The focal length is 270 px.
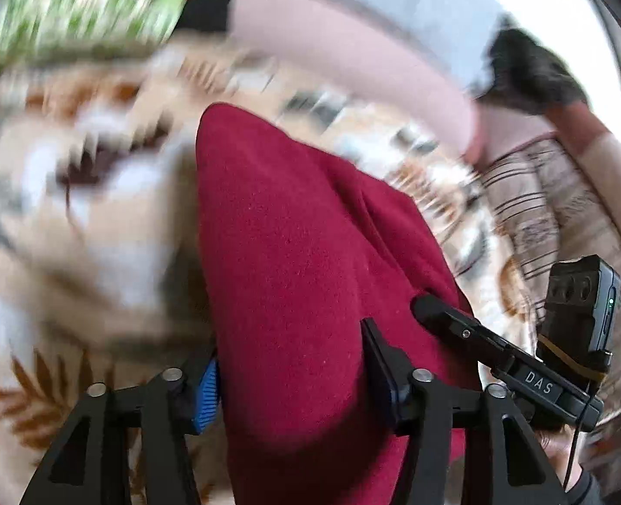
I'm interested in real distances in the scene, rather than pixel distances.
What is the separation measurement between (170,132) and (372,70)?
397mm

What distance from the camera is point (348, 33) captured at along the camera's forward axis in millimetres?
370

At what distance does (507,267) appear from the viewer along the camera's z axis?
0.442m

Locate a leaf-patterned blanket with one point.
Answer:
[61, 246]

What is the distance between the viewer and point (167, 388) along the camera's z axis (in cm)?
6.3

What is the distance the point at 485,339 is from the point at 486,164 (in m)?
0.695

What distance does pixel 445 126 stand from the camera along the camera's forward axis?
20.43 inches

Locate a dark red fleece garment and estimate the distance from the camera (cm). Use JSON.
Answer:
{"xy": [299, 259], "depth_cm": 10.6}

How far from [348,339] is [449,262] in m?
0.291

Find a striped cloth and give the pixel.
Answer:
[551,202]

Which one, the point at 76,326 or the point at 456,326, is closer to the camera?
the point at 76,326

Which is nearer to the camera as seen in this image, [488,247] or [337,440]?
[337,440]

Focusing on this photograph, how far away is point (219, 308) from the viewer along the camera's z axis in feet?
0.317

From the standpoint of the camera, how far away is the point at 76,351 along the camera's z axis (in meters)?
0.098

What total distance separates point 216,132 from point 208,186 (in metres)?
0.048

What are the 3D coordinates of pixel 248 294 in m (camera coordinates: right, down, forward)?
(-0.023, 0.016, 0.096)

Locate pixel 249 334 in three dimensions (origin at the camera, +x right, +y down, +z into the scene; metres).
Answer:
(-0.021, 0.029, 0.088)

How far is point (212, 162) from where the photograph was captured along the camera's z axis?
13.1 cm

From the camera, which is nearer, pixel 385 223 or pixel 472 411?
pixel 472 411

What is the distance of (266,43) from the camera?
0.342m
